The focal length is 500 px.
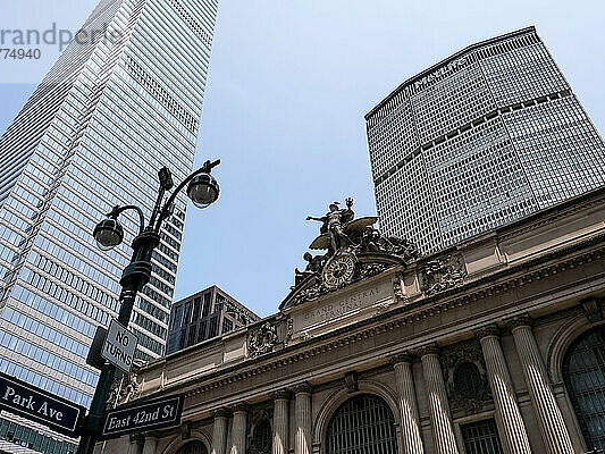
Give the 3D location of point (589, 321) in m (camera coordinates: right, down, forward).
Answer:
(11.31, 3.74, 19.75)

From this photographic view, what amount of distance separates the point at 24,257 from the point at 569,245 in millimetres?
63277

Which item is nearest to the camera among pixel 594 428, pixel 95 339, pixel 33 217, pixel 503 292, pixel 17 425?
pixel 95 339

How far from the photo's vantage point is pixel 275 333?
96.8 ft

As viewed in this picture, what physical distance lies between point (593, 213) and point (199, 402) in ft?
75.2

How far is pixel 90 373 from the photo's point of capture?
65.5m

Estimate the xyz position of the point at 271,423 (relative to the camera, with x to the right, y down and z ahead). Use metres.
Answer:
(-1.61, 10.33, 26.16)

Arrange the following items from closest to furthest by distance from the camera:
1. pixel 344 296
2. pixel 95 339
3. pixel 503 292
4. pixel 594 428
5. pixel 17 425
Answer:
pixel 95 339 < pixel 594 428 < pixel 503 292 < pixel 344 296 < pixel 17 425

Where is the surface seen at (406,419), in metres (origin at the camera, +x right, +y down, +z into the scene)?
(4.45, 8.21, 21.32)

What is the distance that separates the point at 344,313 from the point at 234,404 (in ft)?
26.0

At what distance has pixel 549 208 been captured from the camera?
23.1 m

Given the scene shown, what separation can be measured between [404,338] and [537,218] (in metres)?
8.39

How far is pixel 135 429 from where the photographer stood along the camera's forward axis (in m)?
9.43

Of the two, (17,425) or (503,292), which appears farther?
(17,425)

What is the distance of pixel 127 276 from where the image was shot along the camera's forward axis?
10.6 metres

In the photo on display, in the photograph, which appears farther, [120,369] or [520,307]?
[520,307]

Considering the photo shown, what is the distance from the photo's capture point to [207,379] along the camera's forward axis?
96.3 feet

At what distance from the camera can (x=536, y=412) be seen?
18.5 m

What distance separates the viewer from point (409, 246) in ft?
90.9

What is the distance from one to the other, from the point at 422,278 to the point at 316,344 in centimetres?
649

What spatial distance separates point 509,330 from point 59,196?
66503 millimetres

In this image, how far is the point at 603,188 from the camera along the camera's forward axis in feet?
72.6

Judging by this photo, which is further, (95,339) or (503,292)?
(503,292)
